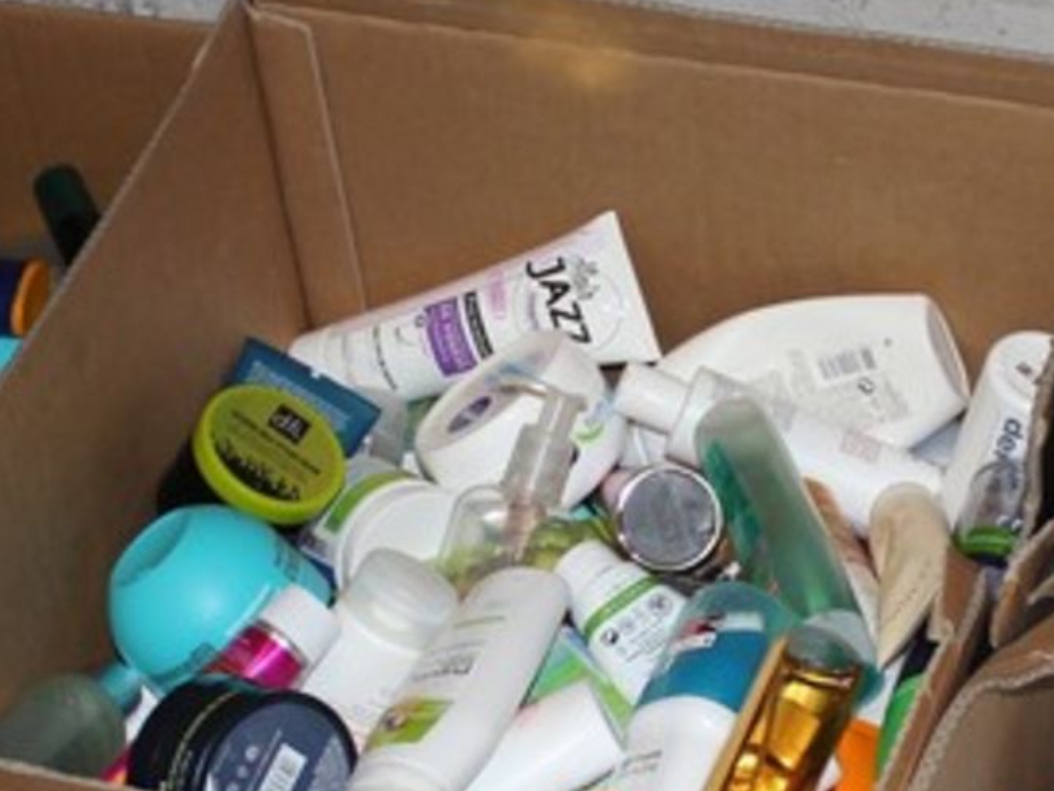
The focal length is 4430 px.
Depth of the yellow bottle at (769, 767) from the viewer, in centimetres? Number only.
193.8
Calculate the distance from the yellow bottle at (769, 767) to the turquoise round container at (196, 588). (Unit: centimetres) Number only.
30.7
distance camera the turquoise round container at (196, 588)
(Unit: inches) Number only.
81.9
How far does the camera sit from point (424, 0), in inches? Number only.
85.0
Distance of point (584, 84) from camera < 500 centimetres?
Yes
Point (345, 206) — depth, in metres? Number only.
2.269
